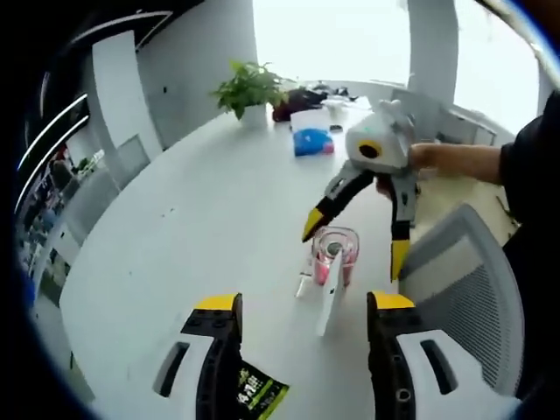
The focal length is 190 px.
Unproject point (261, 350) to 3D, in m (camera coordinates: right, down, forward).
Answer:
(-0.055, 0.200, 0.217)

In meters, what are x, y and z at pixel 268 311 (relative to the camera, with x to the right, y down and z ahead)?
(-0.048, 0.152, 0.261)

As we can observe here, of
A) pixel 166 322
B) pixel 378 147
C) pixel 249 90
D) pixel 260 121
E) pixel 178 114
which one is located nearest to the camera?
pixel 378 147

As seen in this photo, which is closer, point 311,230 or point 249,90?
point 311,230

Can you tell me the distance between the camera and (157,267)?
0.322 meters

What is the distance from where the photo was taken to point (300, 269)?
0.311 meters

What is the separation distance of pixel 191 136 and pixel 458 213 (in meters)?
1.288

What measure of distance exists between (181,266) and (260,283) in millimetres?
184

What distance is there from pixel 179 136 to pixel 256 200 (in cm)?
287.5

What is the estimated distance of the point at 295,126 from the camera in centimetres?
55.8

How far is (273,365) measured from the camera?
0.654 feet

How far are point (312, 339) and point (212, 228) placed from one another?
0.313 metres

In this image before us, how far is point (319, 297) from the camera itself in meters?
0.274

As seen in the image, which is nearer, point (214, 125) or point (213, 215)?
point (213, 215)

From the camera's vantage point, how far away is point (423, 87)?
1.265 m

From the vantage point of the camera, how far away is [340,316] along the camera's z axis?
0.247m

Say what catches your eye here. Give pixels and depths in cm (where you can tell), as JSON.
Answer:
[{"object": "potted plant", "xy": [248, 87], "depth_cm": 65.4}, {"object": "clear jar", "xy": [333, 251]}, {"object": "grey mesh chair", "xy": [465, 289]}, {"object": "dark sachet", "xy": [258, 394]}, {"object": "white tube", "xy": [333, 297]}, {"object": "white table", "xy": [193, 219], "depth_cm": 42.1}]

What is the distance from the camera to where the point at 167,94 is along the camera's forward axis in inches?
69.60
